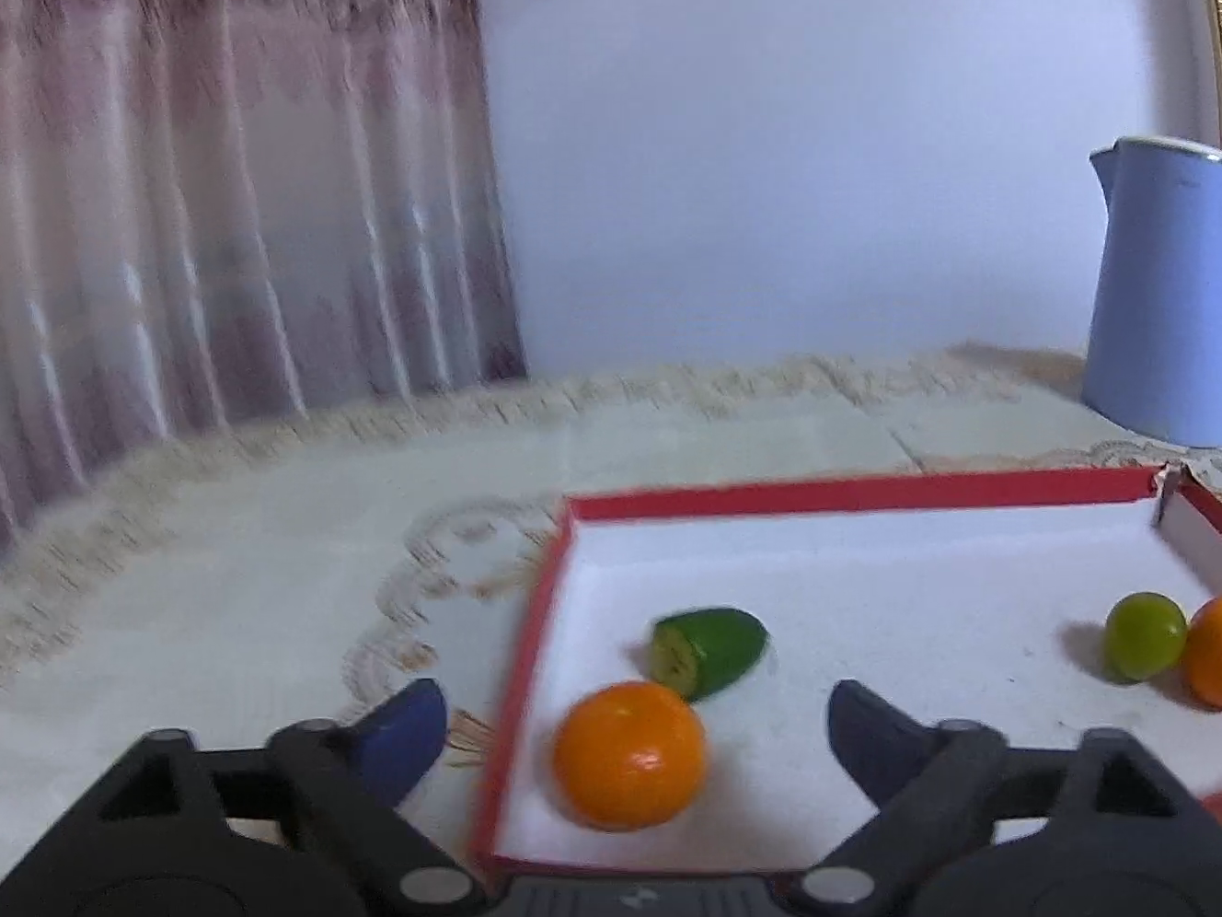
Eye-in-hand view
Seen from the camera, does the blue kettle located at x=1175, y=355 appear farther or closer than the green fruit located at x=1145, y=634? Answer: farther
Is the small orange located at x=628, y=746 narrower than a width of 3 centimetres? True or false? Answer: false
Which way should someone move the green fruit located at x=1145, y=634 so it appears centred left-to-right in the photo, with the camera unchanged? Answer: left
